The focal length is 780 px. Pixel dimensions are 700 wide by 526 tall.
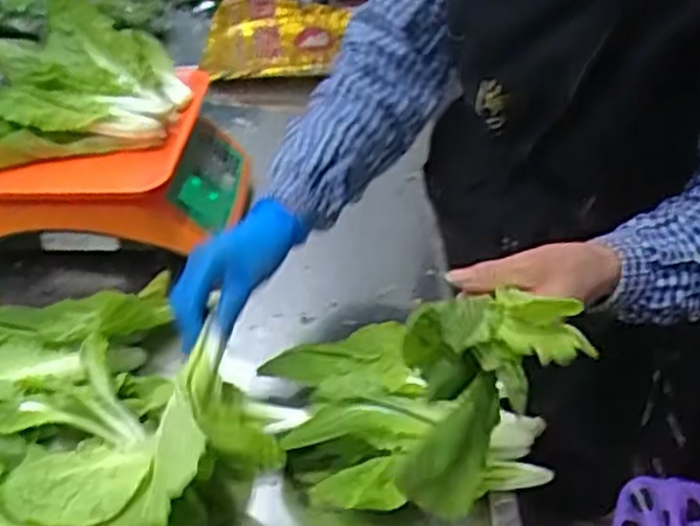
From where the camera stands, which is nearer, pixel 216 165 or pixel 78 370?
pixel 78 370

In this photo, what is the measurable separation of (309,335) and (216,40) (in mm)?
654

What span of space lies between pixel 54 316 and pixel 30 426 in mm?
151

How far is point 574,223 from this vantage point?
2.252 ft

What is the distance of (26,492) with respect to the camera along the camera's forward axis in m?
0.536

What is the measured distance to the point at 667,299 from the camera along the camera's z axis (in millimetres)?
559

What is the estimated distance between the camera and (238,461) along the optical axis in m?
0.548

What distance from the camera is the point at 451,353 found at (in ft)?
1.328

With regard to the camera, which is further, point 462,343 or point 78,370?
point 78,370

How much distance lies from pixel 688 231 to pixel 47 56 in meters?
0.647

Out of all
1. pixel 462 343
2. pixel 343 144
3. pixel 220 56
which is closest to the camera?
pixel 462 343

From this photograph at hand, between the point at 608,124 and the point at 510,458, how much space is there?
263 millimetres

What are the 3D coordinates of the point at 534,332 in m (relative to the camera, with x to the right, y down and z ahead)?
(0.101, 0.038, 0.430)

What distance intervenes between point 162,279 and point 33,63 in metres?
0.262

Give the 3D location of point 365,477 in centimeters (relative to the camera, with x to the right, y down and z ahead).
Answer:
(1.0, 14.8, 53.7)

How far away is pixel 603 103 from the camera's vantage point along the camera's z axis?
23.20 inches

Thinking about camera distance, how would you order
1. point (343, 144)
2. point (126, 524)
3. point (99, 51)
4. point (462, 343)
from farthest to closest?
point (99, 51)
point (343, 144)
point (126, 524)
point (462, 343)

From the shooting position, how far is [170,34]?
53.39 inches

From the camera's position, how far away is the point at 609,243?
0.552m

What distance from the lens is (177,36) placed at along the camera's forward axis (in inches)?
53.18

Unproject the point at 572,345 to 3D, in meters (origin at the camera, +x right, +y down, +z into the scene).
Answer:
(0.118, 0.044, 0.417)

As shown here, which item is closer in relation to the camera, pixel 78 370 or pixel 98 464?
pixel 98 464

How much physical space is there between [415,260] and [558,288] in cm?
35.3
